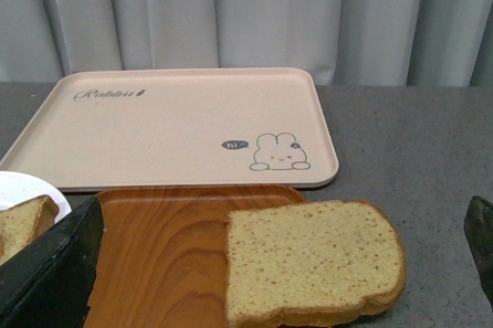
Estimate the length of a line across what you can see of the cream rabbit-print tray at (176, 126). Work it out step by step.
Real size ≈ 37.6 cm
Edge pixels: (21, 132), (326, 126)
Size in pixels = √((326 − 21)² + (132 − 126)²) = 305 px
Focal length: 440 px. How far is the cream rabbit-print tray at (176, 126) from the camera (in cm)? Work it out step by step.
Distance from the camera = focal length × real size / size in pixels = 440 × 37.6 / 305 = 54.2 cm
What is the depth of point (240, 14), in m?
0.625
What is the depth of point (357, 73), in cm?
66.6
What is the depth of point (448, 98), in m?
0.618
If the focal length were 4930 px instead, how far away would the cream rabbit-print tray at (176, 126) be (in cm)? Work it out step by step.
Distance from the camera = focal length × real size / size in pixels = 4930 × 37.6 / 305 = 607.8 cm
